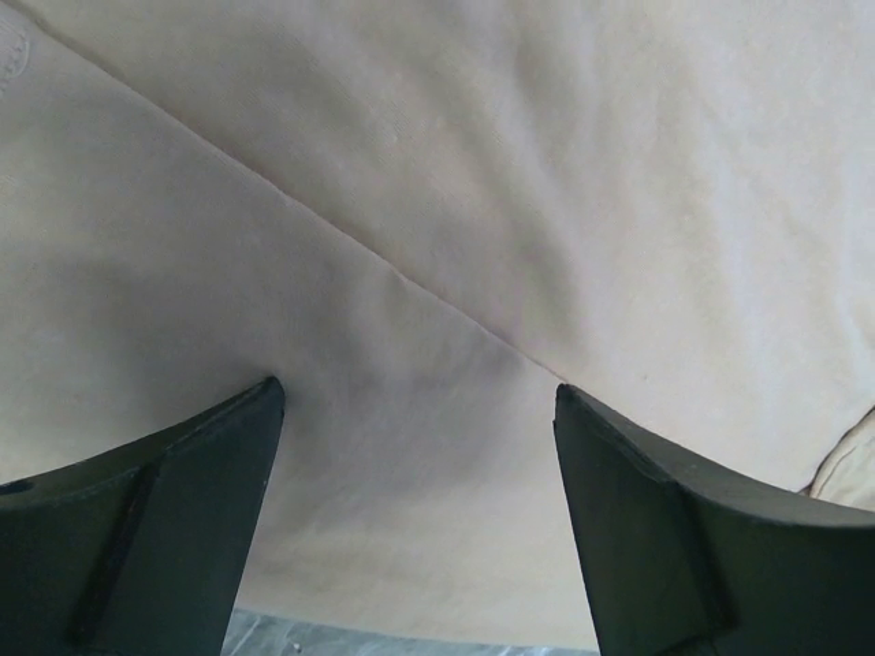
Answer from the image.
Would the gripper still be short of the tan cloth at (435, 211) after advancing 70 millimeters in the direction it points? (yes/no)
No.

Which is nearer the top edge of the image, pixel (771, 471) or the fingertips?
The fingertips.

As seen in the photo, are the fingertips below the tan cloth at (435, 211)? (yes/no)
Yes.

